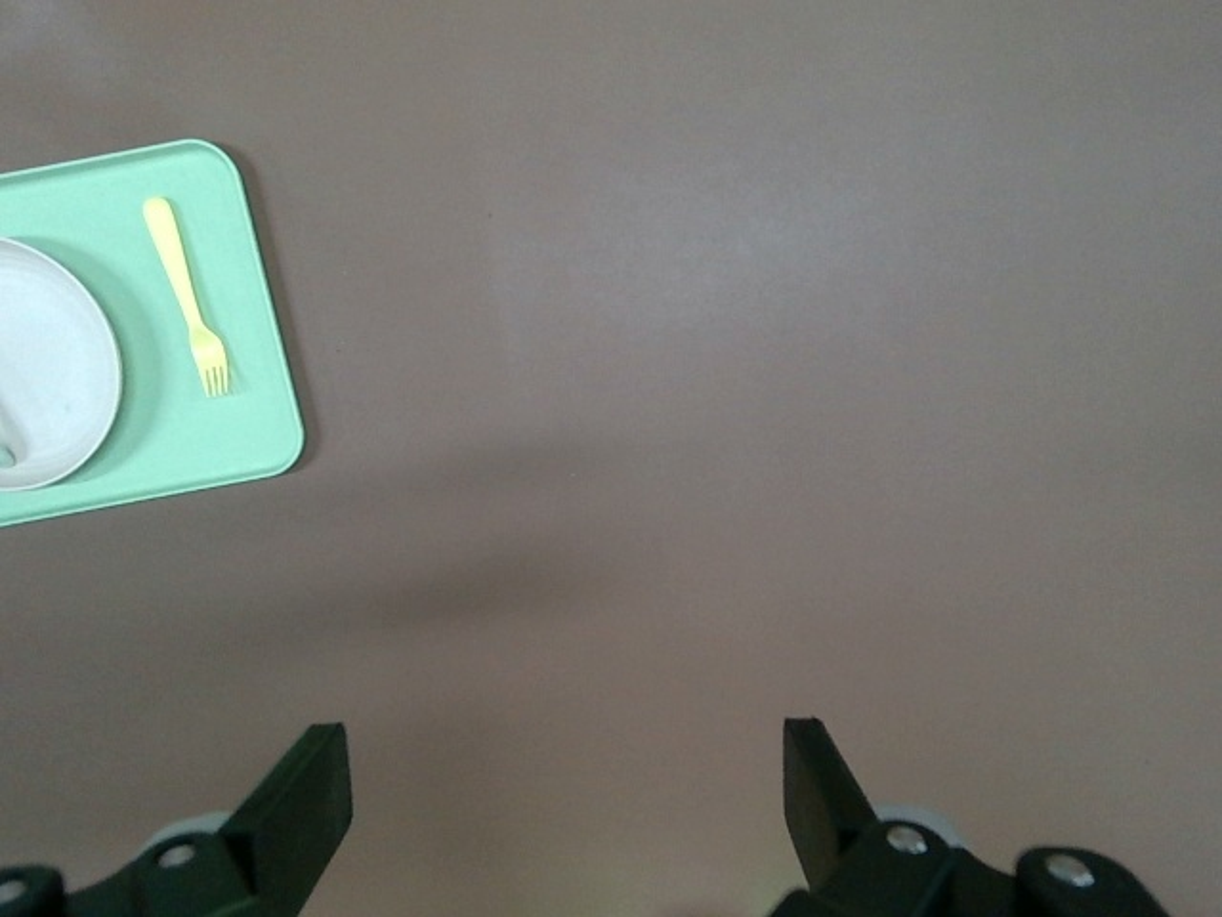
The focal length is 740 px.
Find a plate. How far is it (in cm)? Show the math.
Position in the image: (62, 373)
Edges: (61, 266), (61, 478)
Span in pixels = 478 − 266 = 212 px
Actual span ≈ 16.9 cm
Depth = focal length × actual span ÷ span in pixels = 740 × 16.9 ÷ 212 = 59.0 cm
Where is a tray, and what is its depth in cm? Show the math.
Position in the image: (176, 440)
Edges: (93, 158), (155, 496)
Span in pixels = √((155 − 93)² + (496 − 158)²) = 344 px
Actual span ≈ 26.8 cm
Depth = focal length × actual span ÷ span in pixels = 740 × 26.8 ÷ 344 = 57.7 cm
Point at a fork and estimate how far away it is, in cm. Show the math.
Position in the image: (159, 214)
Edges: (154, 197), (223, 393)
Span in pixels = √((223 − 154)² + (393 − 197)²) = 208 px
Actual span ≈ 15.8 cm
Depth = focal length × actual span ÷ span in pixels = 740 × 15.8 ÷ 208 = 56.2 cm
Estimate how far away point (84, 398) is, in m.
0.594
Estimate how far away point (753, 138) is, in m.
0.568
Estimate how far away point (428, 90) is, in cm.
56.2
